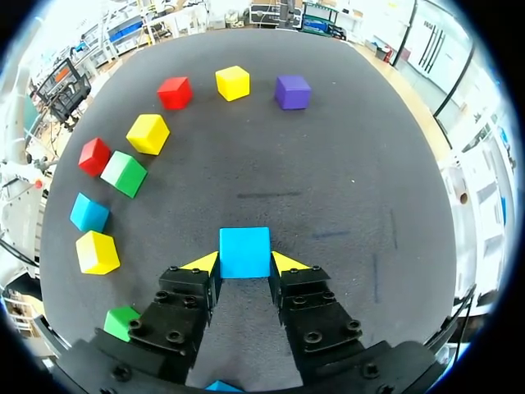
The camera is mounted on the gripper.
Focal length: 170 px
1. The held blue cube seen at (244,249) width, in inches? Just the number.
1.2
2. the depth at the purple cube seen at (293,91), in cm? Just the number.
15.5
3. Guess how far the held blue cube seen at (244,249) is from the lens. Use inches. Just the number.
3.9
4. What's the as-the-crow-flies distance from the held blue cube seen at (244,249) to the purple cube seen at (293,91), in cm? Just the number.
15.6
